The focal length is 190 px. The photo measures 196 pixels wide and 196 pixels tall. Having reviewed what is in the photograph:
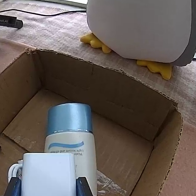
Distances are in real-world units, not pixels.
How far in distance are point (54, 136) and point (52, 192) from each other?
7.1 cm

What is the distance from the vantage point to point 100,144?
0.622ft

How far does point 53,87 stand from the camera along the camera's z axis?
0.224m

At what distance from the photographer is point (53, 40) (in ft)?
1.020

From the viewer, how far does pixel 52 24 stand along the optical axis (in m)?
0.347

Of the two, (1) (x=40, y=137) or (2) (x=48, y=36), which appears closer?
(1) (x=40, y=137)

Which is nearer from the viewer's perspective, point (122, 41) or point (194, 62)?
point (122, 41)

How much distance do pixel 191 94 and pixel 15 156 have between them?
0.253 meters

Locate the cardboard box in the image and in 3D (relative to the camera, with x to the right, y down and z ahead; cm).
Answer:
[166, 153], at (5.6, 4.1, 13.7)

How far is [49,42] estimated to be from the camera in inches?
12.01

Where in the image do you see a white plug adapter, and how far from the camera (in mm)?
[47,187], 93 mm

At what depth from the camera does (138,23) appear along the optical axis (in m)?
0.233

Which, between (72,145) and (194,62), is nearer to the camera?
(72,145)

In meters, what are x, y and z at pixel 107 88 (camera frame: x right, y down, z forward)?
(0.009, -0.009, 0.185)

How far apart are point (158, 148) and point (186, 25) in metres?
0.165

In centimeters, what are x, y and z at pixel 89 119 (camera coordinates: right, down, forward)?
(-0.8, 2.0, 16.9)

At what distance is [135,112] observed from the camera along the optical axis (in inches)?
7.29

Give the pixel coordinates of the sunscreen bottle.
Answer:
[69,136]

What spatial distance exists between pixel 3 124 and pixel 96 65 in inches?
4.79

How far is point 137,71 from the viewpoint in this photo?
273 millimetres
